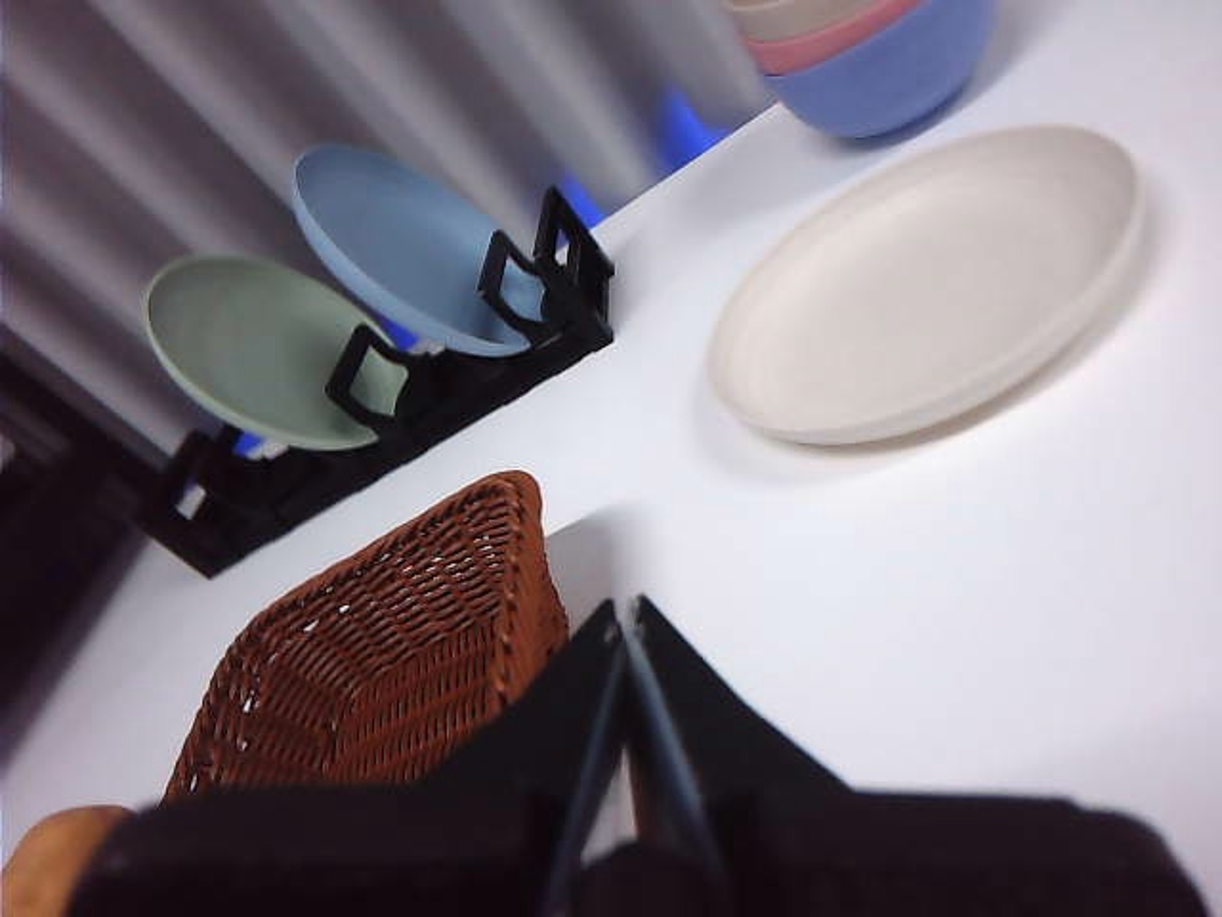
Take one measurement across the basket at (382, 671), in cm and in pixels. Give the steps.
Real span ≈ 19.9 cm
Edge pixels: (167, 795), (547, 569)
Span in the image = √((547 − 167)² + (795 − 569)²) = 442 px
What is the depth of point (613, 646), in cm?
11.1
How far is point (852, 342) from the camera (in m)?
0.41
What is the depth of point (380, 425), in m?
0.63
